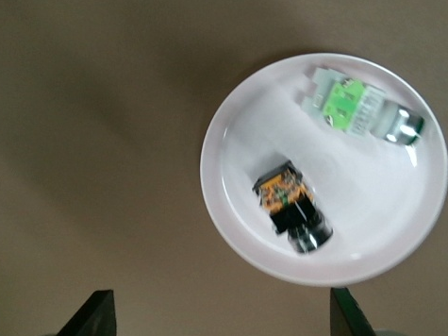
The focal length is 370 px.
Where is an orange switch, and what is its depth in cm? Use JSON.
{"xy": [291, 206], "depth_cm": 27.5}
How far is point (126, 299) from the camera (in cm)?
36.2
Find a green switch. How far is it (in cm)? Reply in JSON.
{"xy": [357, 109], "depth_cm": 24.7}
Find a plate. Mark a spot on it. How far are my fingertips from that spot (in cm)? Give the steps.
Where the fingertips would meet: at (222, 295), depth ≈ 16.4 cm
Plate: at (244, 146), depth ≈ 29.6 cm
Forward = object depth − fingertip depth = 29.6 − 16.4 = 13.2 cm
Right of the fingertips ≈ 0.9 cm
Down from the fingertips ≈ -7.2 cm
Straight-line distance = √(forward² + right² + down²) = √(13.2² + 0.9² + (-7.2)²) = 15.1 cm
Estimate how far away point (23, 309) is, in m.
0.39
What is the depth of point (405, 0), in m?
0.25
